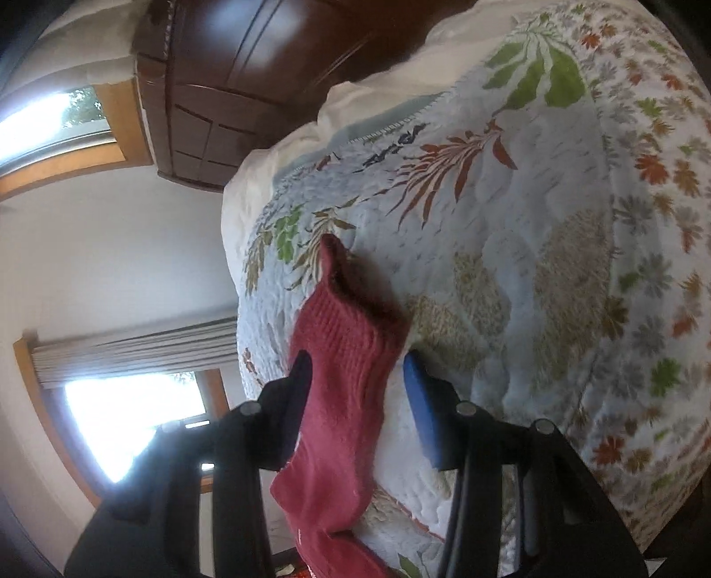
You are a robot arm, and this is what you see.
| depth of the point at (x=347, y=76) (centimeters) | 36.9 |
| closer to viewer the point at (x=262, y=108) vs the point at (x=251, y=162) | point at (x=262, y=108) |
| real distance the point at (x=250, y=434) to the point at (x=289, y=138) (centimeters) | 65.7 |
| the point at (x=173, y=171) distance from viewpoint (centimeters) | 91.1 |
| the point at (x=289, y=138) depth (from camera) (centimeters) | 56.9 |
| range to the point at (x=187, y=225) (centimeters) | 155.3 |
